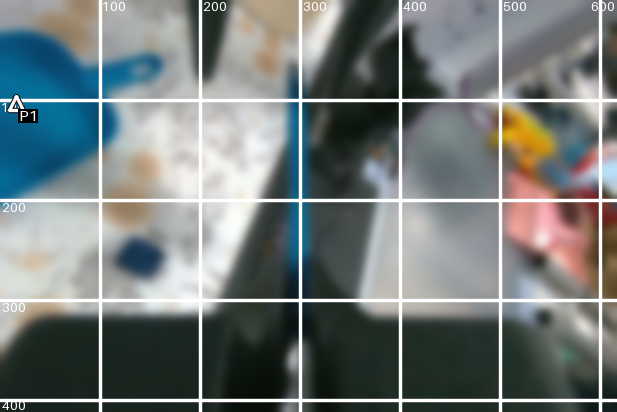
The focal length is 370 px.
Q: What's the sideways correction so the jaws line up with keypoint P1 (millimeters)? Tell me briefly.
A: 231 millimetres left, more or less.
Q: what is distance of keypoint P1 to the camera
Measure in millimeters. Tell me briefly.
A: The depth is 294 millimetres.
